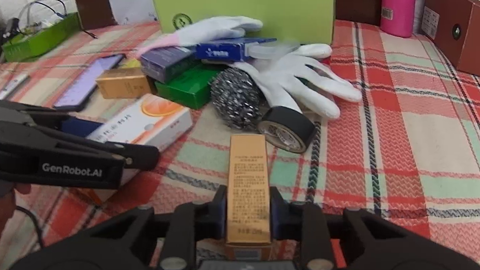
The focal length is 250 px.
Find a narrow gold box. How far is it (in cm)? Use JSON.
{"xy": [248, 182], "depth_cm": 12.9}
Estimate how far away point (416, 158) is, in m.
0.184
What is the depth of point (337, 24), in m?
0.398
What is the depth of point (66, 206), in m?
0.170
